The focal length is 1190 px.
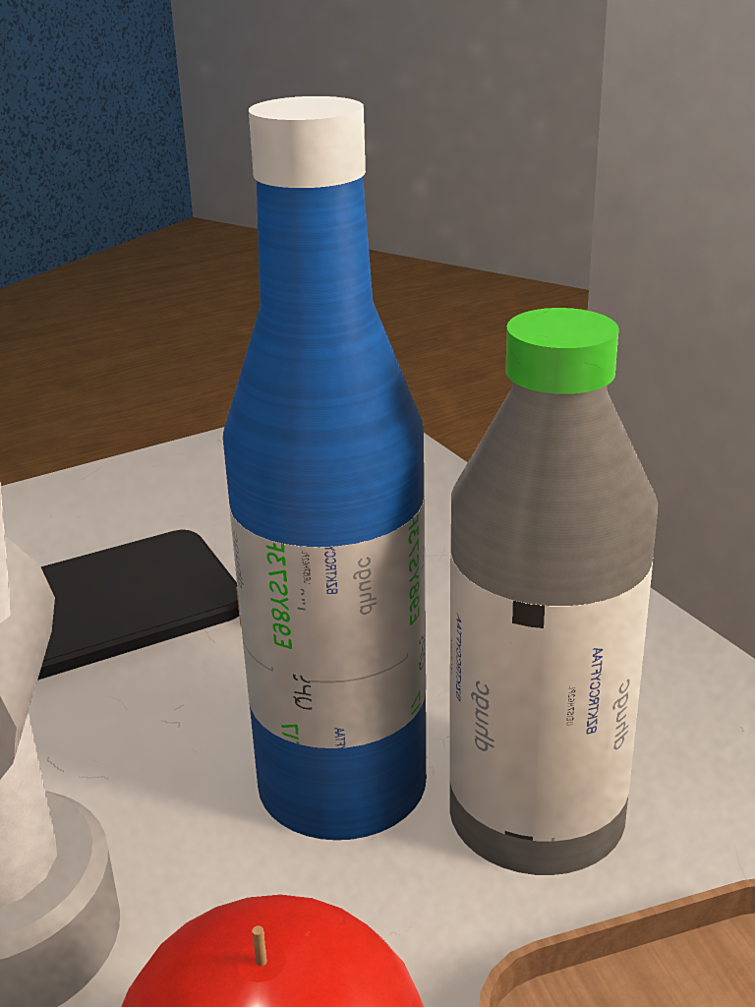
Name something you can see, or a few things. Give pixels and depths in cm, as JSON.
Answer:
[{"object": "bottle", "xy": [326, 496], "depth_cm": 33.4}]

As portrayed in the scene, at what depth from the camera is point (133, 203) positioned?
12.521 ft

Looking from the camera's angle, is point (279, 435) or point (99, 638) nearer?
point (279, 435)

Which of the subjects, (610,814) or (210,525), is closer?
(610,814)

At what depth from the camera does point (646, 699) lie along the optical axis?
1.504 feet

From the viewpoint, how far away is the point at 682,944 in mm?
355

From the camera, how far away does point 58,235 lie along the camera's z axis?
3.60m

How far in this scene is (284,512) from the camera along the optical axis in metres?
0.34

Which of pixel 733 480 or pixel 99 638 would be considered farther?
pixel 733 480

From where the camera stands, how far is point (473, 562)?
34.0 cm

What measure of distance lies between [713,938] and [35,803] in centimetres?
20.2

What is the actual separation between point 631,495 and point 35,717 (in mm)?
254

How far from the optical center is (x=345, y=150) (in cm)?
30.6

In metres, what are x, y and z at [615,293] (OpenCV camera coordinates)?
(0.154, -0.136, 0.771)

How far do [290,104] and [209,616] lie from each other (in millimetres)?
247

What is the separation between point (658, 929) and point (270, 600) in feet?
0.49

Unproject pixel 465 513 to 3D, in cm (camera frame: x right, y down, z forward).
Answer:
(2.5, 0.3, 33.9)

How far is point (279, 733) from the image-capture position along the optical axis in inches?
15.11
